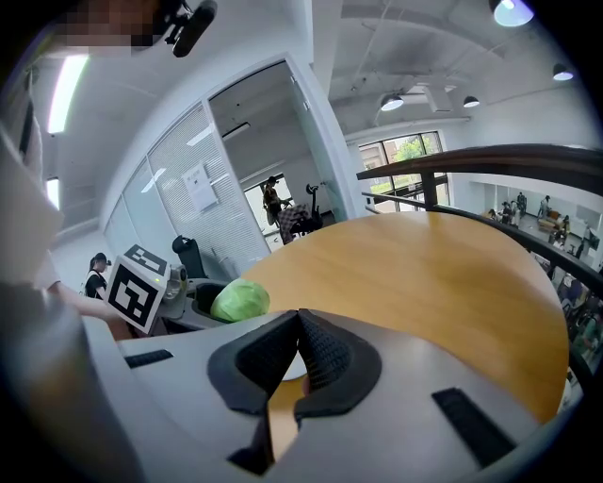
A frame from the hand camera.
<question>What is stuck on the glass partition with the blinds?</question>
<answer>A white sheet of paper</answer>
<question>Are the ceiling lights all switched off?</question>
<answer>No, some of the ceiling lights are on.</answer>
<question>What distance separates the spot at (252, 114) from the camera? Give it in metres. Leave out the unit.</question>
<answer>2.6</answer>
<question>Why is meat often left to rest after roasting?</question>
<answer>Resting helps the meat hold on to its juices when it is cut.</answer>
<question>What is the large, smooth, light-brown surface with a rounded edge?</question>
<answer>A wooden table top</answer>
